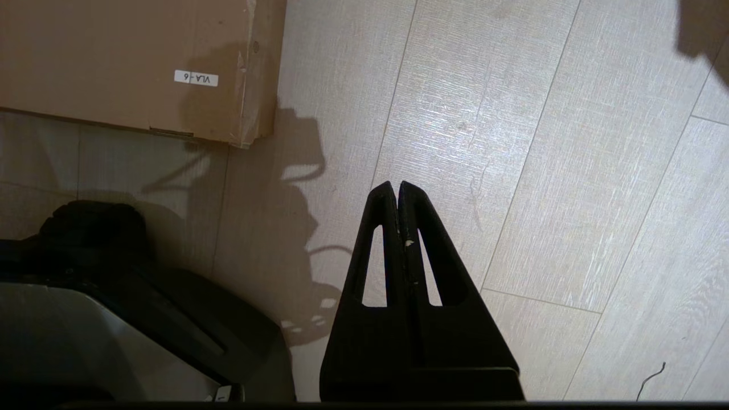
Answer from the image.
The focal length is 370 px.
Does point (23, 248) appear closer to the camera than point (133, 246) in this picture? (yes/no)
=> Yes
How far apart, point to point, are point (22, 236) and point (252, 386) in m? Just the number.
=> 0.45
distance point (23, 248) and point (223, 393)
Answer in m. Just the number.
=> 0.23
If I'm looking through this camera, how far away is point (22, 236) in m? Just the number.
=> 0.55
distance point (133, 246) and point (81, 217)
Answer in m. Just the number.
=> 0.07
